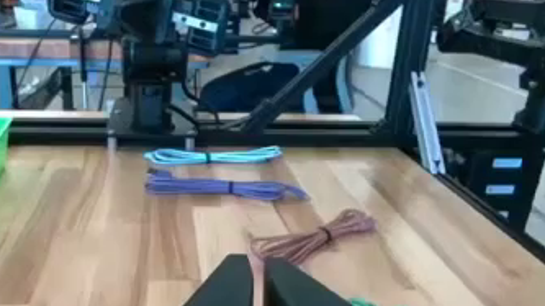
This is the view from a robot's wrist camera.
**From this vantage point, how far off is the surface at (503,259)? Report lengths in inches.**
About 20.1 inches.

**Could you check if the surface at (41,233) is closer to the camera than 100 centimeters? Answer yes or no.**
Yes

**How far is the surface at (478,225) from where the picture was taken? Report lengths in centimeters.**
Roughly 57.9 centimeters from the viewpoint.

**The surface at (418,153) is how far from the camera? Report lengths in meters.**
Estimated at 0.804 meters.

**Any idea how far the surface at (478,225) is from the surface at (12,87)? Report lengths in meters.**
The distance is about 1.571 meters.

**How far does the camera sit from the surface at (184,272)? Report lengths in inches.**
Roughly 17.3 inches from the viewpoint.

